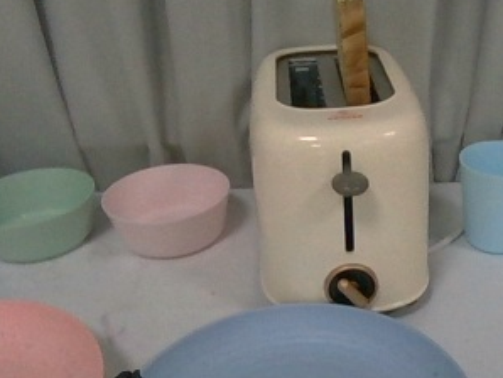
> Could you tell me whether the cream toaster would fit into a gap 20 cm wide? (yes/no)
Yes
> Where along the depth axis is the cream toaster, counting from the camera?
Depth: 45.3 cm.
